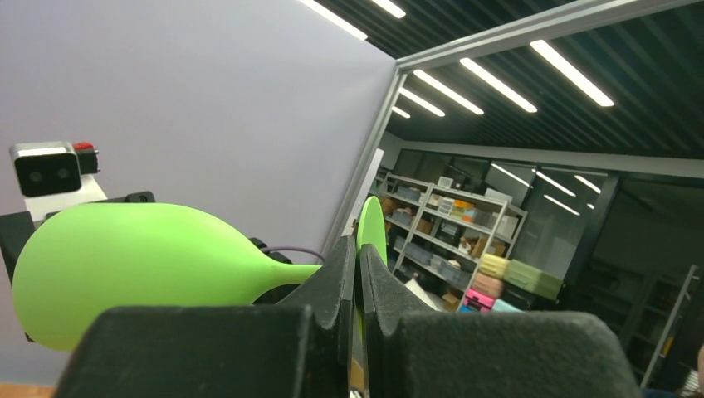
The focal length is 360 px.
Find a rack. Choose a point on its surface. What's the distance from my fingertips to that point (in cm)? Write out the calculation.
Where the fingertips would meet: at (356, 247), depth ~ 14.9 cm
Rack: at (487, 203), depth ~ 442.6 cm
Forward = object depth - fingertip depth = 442.6 - 14.9 = 427.7 cm
Right of the fingertips ~ 160.0 cm
Down from the fingertips ~ -0.6 cm
Straight-line distance = sqrt(forward**2 + right**2 + down**2) = sqrt(427.7**2 + 160.0**2 + (-0.6)**2) = 456.6 cm
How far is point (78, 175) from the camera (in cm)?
31.7
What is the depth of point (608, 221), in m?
3.933
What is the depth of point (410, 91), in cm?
471.4
